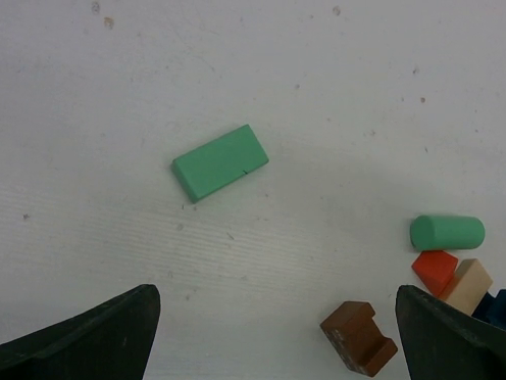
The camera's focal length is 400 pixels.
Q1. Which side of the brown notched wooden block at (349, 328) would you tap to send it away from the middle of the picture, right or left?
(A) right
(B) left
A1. B

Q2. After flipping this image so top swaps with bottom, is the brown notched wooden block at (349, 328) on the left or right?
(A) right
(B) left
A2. A

